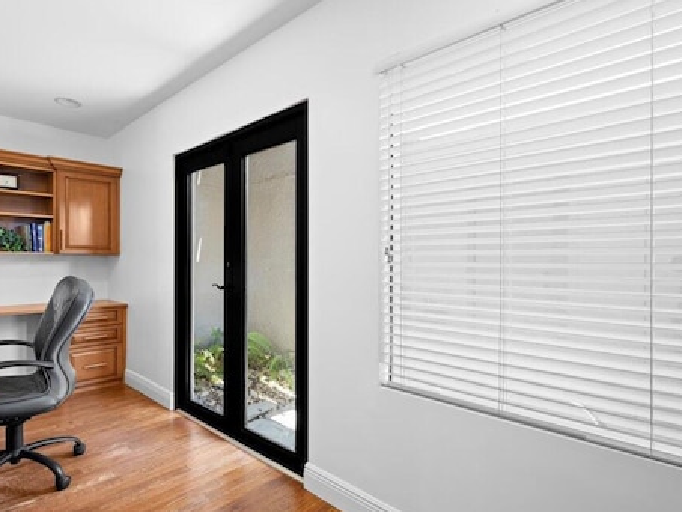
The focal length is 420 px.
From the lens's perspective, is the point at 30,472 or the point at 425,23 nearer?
the point at 425,23

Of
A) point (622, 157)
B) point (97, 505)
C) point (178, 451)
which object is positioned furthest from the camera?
point (178, 451)

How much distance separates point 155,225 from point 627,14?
352 centimetres

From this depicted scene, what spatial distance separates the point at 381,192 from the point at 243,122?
4.25ft

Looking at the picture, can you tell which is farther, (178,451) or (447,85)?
(178,451)

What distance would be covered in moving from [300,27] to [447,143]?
1250mm

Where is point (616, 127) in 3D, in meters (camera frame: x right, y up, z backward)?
(0.85, 0.40, -1.34)

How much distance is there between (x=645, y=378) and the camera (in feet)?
4.22

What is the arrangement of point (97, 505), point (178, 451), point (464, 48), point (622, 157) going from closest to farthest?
point (622, 157)
point (464, 48)
point (97, 505)
point (178, 451)

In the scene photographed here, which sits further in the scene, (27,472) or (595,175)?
(27,472)

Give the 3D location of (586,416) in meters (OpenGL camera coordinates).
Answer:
(0.79, -0.52, -1.39)

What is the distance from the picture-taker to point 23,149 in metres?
4.06

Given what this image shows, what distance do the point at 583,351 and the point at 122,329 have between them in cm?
407

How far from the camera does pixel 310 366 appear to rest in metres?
2.31

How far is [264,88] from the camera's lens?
259 centimetres

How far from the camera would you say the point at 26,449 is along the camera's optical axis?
93.2 inches

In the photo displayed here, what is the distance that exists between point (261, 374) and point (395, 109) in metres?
1.89

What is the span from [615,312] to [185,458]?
2.51 m

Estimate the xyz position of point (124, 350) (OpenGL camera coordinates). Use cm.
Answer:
(-221, -96, -411)

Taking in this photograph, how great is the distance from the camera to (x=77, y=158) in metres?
4.42

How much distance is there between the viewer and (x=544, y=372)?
4.82ft

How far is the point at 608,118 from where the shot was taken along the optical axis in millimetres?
1357

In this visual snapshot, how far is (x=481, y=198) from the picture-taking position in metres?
1.63
